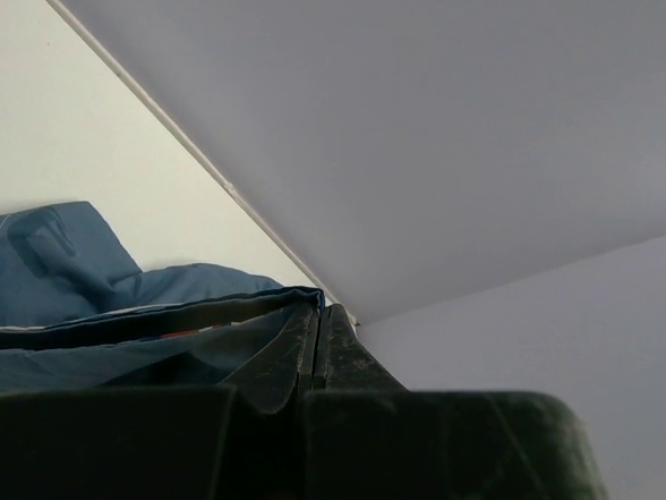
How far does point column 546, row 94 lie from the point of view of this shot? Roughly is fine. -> 62 centimetres
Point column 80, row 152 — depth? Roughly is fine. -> 40 centimetres
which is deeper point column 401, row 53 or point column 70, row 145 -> point column 401, row 53
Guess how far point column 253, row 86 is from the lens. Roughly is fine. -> 57 centimetres
